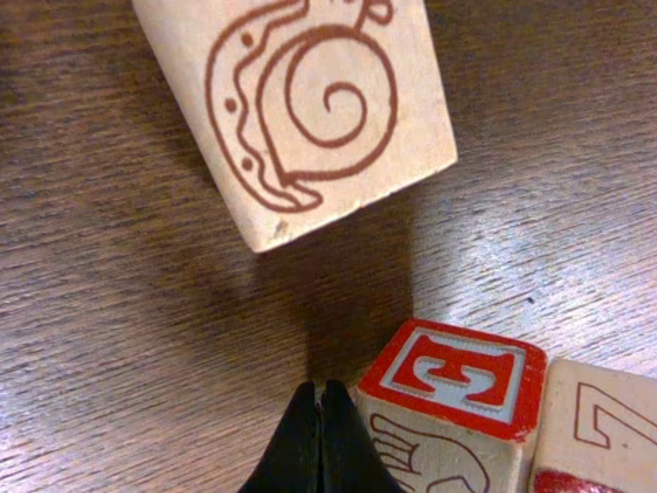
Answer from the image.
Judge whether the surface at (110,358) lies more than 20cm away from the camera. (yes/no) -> No
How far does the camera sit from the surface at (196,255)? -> 8.3cm
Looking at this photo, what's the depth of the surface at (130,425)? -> 9.0cm
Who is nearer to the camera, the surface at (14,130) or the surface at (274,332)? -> The surface at (14,130)
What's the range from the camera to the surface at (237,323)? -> 9.0cm
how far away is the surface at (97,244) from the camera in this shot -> 7.7cm
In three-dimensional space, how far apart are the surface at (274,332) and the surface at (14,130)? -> 5.8cm
